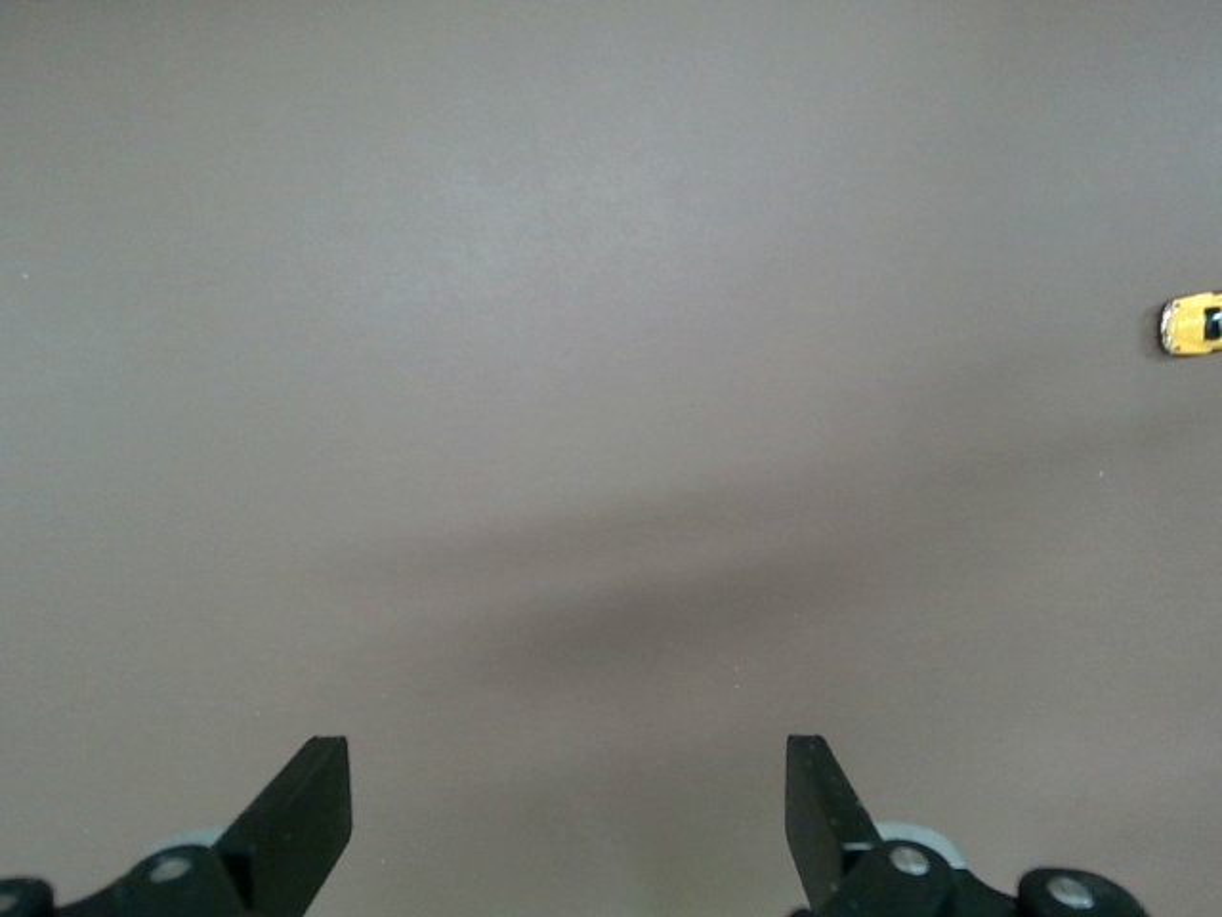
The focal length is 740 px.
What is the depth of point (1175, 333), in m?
0.573
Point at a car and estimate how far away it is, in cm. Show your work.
Position in the image: (1190, 325)
Endpoints: (1190, 295), (1190, 354)
Size in pixels = 354 - 295 = 59 px
Actual size ≈ 4.6 cm
Distance from the camera = focal length · actual size / size in pixels = 740 · 4.6 / 59 = 57.7 cm
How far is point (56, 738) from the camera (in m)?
0.588
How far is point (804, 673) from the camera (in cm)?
61.5
